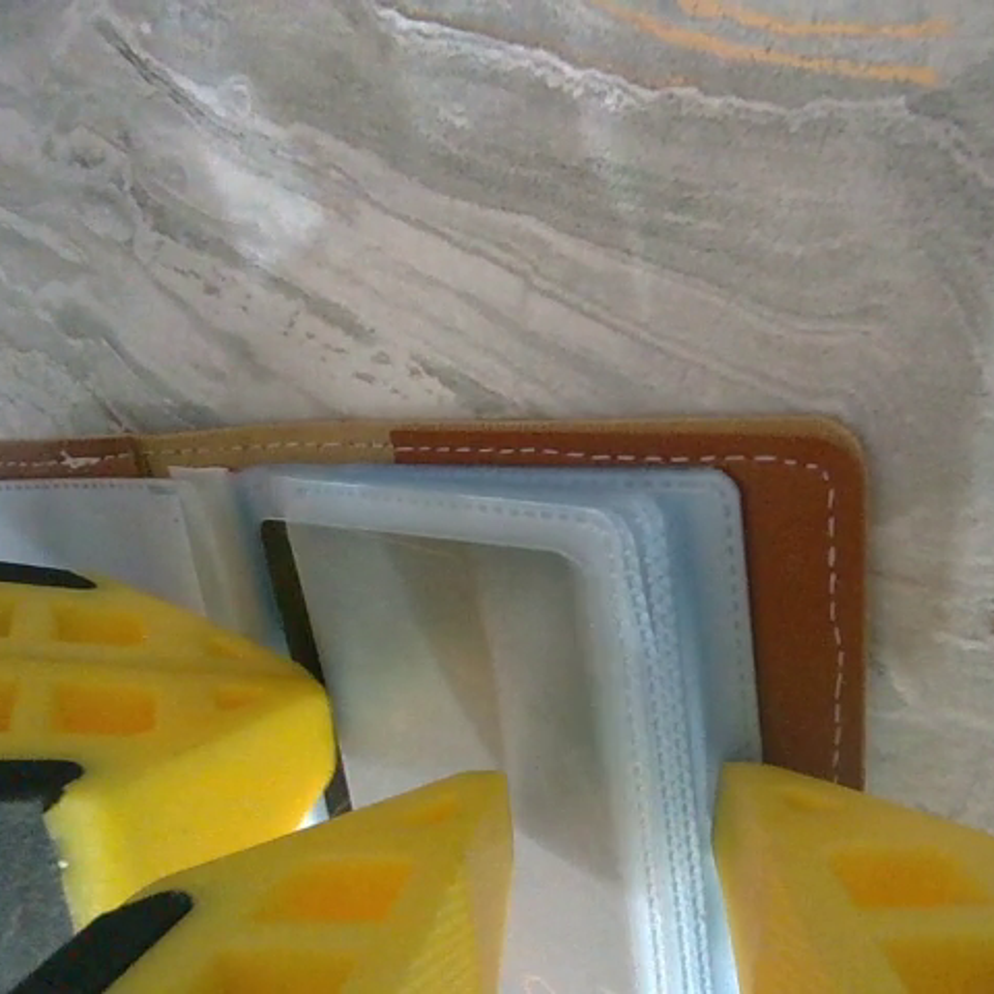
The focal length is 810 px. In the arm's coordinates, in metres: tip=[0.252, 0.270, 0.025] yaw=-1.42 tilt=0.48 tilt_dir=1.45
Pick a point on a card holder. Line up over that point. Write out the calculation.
Card holder: at (794, 582)
Where the gripper would land: (618, 804)
Error right in the picture ≈ 0.016 m
Error up in the picture ≈ 0.028 m
Picture right, in the arm's axes = (cos(yaw), sin(yaw)) = (cos(-1.42), sin(-1.42)) = (0.150, -0.989)
Picture up, in the arm's axes = (-sin(yaw), cos(yaw)) = (0.989, 0.150)
Move = error right × picture right + error up × picture up = 0.016 × (0.150, -0.989) + 0.028 × (0.989, 0.150) = (0.030, -0.012) m
New position = tip + move = (0.252, 0.270) + (0.030, -0.012) = (0.282, 0.258) m
Length of the move = √(0.030² + (-0.012)²) = 0.032 m
Lined up before the move (within 0.02 m)? 0.032 ≥ 0.02, so no
